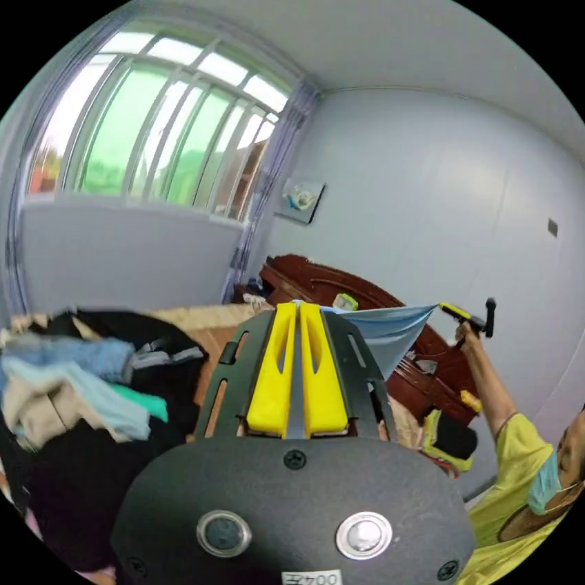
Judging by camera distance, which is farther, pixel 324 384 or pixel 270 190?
pixel 270 190

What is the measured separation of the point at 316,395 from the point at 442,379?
5.013ft

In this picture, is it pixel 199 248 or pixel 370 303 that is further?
pixel 199 248

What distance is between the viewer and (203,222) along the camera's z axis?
180.1cm

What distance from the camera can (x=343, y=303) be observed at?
1.511 meters

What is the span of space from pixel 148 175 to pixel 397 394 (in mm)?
2693

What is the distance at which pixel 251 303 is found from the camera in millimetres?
1807

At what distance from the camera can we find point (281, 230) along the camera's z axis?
216.4cm

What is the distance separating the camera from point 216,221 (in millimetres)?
1897

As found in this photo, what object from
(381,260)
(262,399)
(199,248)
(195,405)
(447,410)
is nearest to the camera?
(262,399)

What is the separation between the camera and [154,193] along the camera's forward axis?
4.654 feet

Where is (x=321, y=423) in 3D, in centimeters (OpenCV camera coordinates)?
(1.0, 4.5, 5.7)

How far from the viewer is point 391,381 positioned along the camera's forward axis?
1114mm

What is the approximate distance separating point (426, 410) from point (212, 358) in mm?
1434

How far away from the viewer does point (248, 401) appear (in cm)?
6.4

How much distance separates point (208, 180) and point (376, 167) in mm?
1643

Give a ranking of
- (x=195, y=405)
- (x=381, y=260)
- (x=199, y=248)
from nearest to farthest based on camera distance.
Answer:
(x=195, y=405), (x=381, y=260), (x=199, y=248)

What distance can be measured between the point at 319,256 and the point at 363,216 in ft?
1.811

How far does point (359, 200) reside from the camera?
1.568 metres

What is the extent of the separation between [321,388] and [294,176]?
2437 millimetres

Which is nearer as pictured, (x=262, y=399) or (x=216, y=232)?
(x=262, y=399)

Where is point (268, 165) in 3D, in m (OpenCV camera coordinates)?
(-0.277, -1.493, 2.010)

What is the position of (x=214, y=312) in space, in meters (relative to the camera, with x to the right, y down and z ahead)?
(-0.611, 0.153, 1.453)
